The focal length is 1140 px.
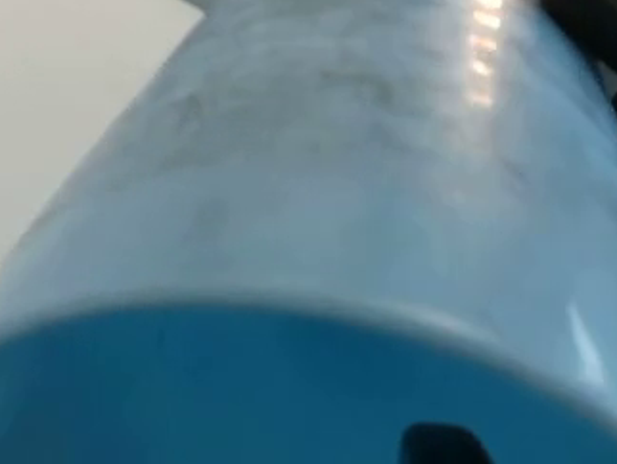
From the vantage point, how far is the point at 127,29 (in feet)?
2.759

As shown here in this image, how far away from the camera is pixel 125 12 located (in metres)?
0.864

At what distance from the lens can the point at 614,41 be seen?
167mm

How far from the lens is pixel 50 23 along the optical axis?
78.7cm

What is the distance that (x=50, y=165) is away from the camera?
64.5 centimetres

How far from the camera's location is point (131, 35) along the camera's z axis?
839 mm

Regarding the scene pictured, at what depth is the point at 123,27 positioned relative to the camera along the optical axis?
840 mm
